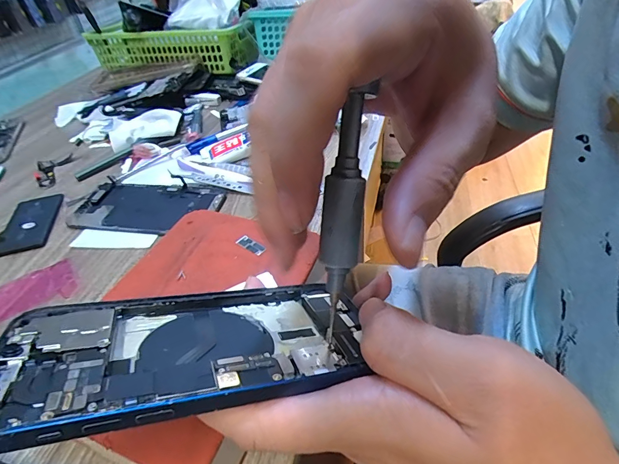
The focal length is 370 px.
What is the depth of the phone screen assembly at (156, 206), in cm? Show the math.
Edges: (83, 202), (219, 210)
Physical size ≈ 13.3 cm
Size in the image = sqrt((219 - 83)^2 + (210 - 202)^2) = 136 px
Distance = focal length * physical size / size in the image = 370 * 13.3 / 136 = 36.2 cm
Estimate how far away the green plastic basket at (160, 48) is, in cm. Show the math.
Edges: (93, 52), (257, 47)
Physical size ≈ 29.6 cm
Size in the image = sqrt((257 - 93)^2 + (52 - 47)^2) = 164 px
Distance = focal length * physical size / size in the image = 370 * 29.6 / 164 = 66.8 cm
